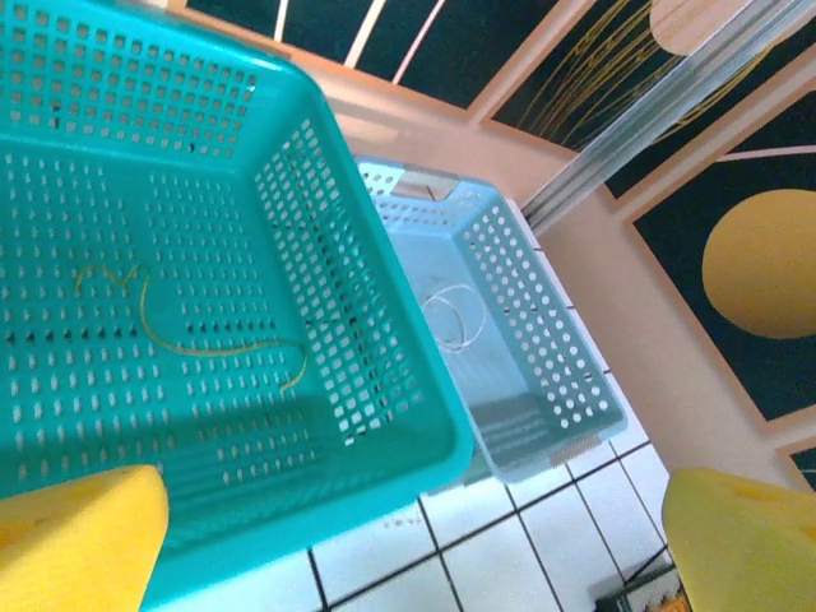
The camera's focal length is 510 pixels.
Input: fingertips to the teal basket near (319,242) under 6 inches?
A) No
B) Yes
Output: A
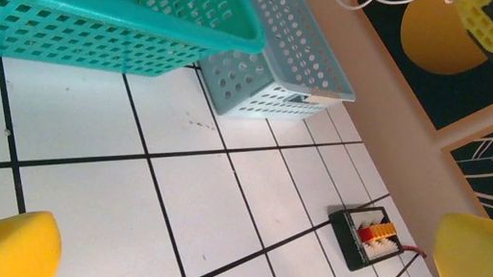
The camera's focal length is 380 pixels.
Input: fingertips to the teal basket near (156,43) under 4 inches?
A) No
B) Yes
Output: A
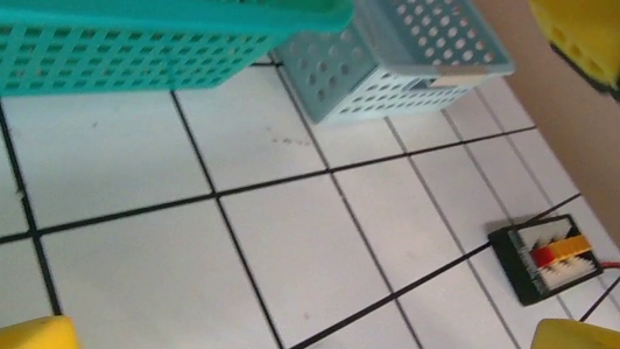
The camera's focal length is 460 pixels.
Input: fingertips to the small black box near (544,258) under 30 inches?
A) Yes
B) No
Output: A
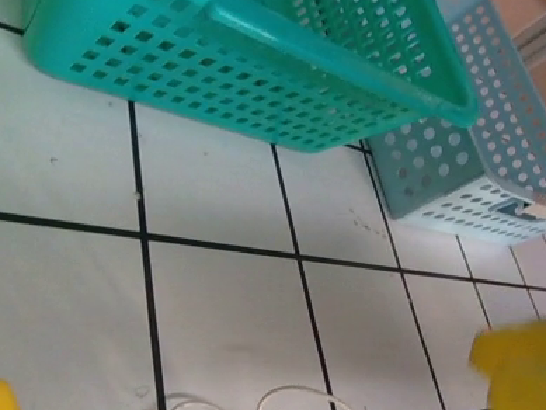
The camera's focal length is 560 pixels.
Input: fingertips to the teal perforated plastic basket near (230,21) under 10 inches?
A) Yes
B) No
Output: A
